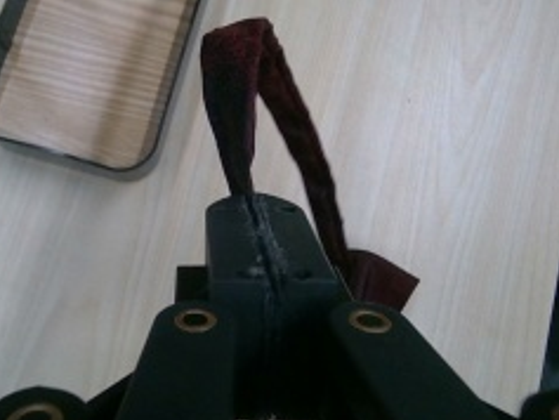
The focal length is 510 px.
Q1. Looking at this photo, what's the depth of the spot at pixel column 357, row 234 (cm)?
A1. Approximately 28.8 cm.

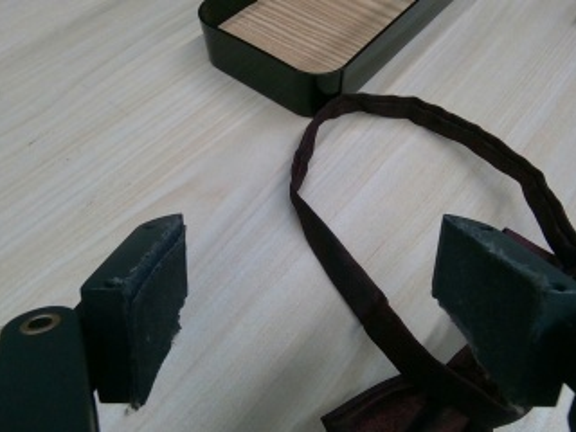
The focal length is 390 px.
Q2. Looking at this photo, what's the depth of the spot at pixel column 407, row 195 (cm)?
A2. Approximately 19.3 cm.

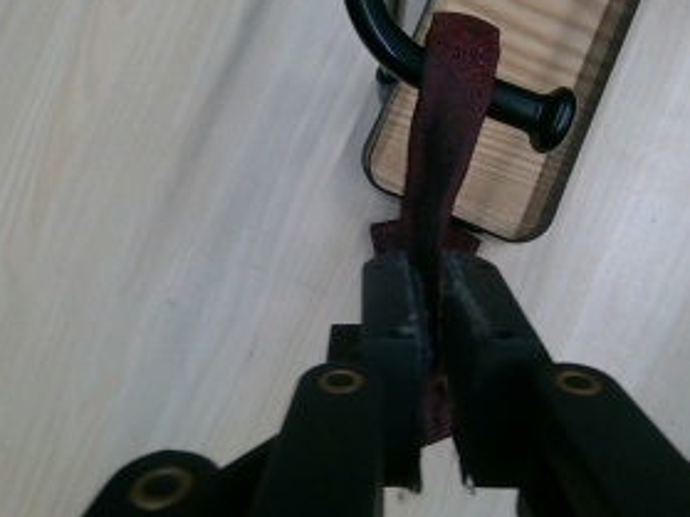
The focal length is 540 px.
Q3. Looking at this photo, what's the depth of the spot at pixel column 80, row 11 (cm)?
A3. Approximately 31.2 cm.

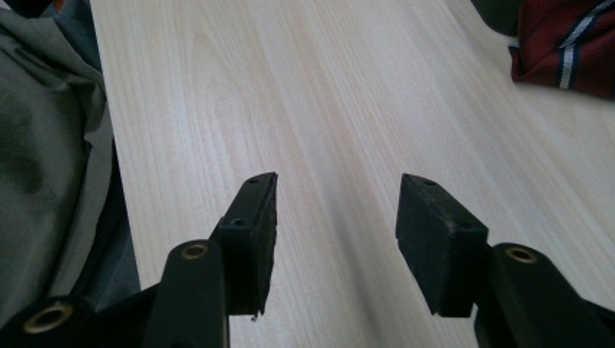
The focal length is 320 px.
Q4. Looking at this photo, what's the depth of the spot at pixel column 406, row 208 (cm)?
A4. Approximately 9.6 cm.

